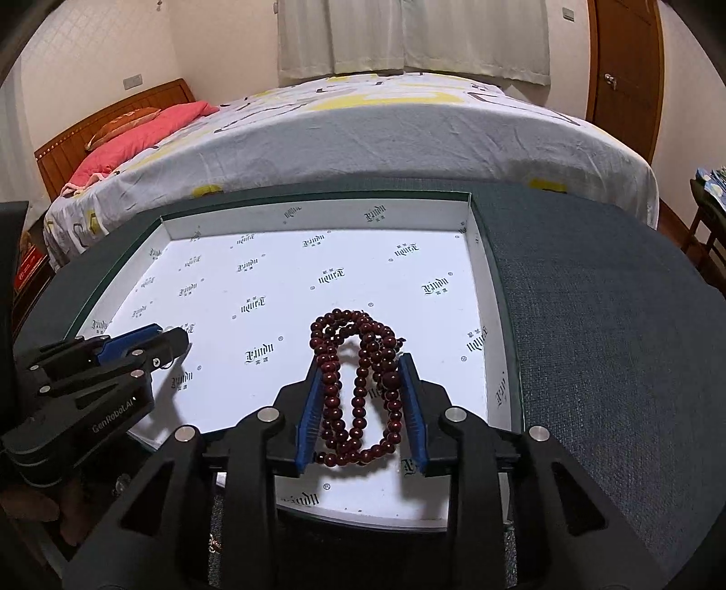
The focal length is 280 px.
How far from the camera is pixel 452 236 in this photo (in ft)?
0.704

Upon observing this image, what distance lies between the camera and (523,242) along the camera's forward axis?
0.221 meters

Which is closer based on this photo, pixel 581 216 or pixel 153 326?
pixel 153 326

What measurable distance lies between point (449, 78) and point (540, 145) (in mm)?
1090

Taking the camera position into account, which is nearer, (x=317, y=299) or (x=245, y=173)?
(x=317, y=299)

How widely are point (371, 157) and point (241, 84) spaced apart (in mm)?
1872

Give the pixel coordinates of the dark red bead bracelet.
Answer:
[359, 386]

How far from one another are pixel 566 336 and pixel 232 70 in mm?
2256

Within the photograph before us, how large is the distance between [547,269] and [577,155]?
273 millimetres

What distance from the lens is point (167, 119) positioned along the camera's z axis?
949 mm

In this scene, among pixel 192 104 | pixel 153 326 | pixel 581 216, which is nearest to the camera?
pixel 153 326

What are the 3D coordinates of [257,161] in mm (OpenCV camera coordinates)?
(-172, -215, 400)

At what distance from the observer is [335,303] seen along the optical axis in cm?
18.1

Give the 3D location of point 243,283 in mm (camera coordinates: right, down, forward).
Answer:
(-94, -7, 205)

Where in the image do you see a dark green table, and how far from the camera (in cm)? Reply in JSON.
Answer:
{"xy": [589, 317], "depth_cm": 15.3}

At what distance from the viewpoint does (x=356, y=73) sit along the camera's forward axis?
1301 millimetres

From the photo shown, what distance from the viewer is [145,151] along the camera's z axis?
0.707 meters

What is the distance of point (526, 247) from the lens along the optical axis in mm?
217

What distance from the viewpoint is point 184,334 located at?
154mm
